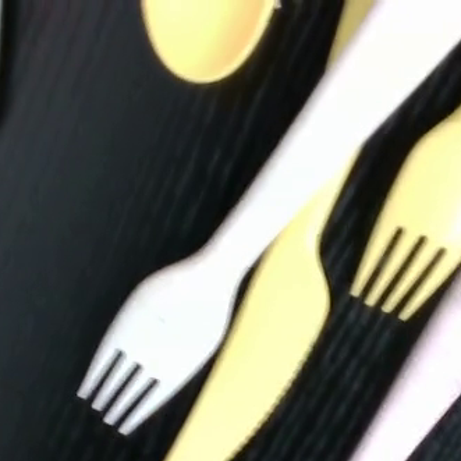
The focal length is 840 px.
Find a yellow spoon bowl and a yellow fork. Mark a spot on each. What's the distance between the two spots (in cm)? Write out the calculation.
Yellow spoon bowl: at (204, 38), depth ≈ 20.1 cm
Yellow fork: at (447, 194), depth ≈ 21.6 cm
Difference in the image plane ≈ 7.0 cm
Depth difference = 21.6 − 20.1 = 1.5 cm
Straight-line distance = √(difference in the image plane² + depth difference²) = √(7.0² + 1.5²) = 7.2 cm
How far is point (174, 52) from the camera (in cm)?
20.1
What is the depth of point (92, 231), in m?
0.232
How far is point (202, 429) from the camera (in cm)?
24.1
